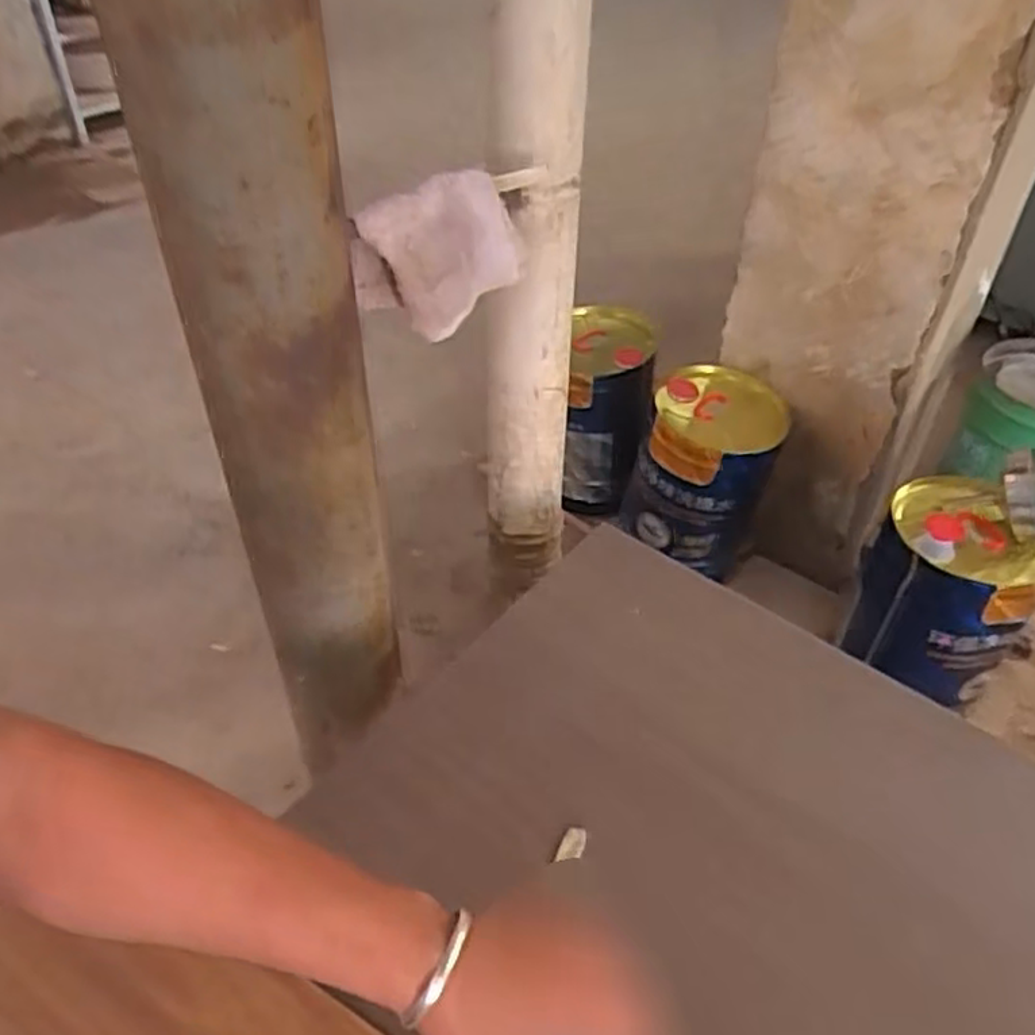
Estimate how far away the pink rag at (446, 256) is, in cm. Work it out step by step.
Edges: (435, 175), (435, 343)
Actual span ≈ 17.1 cm
Span in pixels = 343 − 175 = 168 px
Focal length ≈ 870 px
Distance = focal length × actual span ÷ span in pixels = 870 × 17.1 ÷ 168 = 88.6 cm
